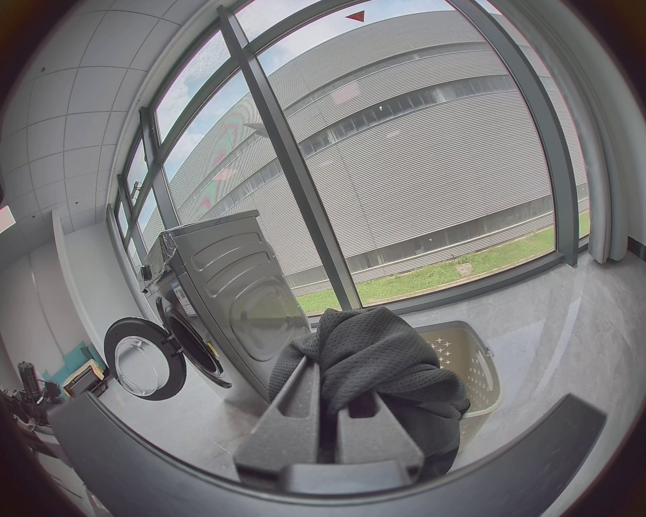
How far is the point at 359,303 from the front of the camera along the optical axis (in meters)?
1.107

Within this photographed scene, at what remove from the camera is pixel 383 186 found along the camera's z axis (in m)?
0.856

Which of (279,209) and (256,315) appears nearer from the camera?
(256,315)

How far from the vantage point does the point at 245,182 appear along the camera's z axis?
1.078 metres

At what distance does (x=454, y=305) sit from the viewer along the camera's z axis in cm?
82.2

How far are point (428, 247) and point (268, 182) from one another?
1.027 metres

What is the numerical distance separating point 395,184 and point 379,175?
3.93 inches

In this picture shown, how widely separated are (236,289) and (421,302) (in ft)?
3.147

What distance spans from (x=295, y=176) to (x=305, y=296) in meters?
0.805

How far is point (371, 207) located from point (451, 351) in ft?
2.500

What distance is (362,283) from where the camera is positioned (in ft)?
3.569

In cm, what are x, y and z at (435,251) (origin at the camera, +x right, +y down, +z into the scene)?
(63.4, -3.5, 88.1)

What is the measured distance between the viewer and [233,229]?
56.3cm

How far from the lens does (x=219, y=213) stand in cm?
124.7

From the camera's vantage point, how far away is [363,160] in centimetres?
83.6

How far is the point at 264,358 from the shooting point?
51.4 cm

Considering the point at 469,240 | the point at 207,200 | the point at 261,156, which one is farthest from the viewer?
the point at 207,200

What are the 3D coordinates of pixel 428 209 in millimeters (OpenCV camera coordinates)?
(554, -255, 822)

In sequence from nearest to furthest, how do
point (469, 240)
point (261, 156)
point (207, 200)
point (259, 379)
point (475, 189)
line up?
point (259, 379)
point (475, 189)
point (469, 240)
point (261, 156)
point (207, 200)

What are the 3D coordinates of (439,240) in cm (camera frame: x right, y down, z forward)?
(64.0, -9.4, 85.6)

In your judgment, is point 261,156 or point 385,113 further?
point 261,156

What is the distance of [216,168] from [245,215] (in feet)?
2.903
